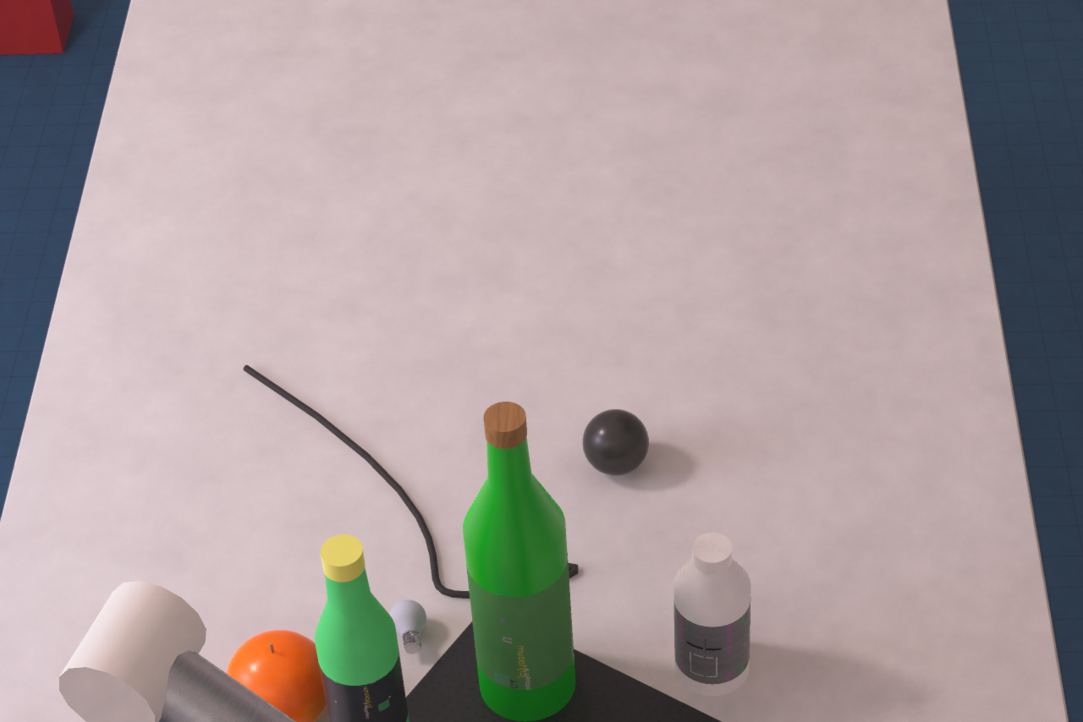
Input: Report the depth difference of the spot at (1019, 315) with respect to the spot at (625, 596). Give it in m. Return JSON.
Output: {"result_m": 1.27}
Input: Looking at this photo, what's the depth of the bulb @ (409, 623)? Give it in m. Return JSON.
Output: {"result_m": 1.90}
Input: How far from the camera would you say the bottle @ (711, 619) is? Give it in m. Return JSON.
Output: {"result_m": 1.80}
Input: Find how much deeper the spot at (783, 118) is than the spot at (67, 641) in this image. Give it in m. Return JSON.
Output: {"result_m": 0.44}
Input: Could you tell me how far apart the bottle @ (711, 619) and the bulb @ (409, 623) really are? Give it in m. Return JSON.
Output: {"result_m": 0.26}
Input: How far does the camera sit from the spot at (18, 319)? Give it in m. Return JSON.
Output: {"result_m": 3.30}
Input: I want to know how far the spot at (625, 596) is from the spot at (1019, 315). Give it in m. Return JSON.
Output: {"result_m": 1.42}
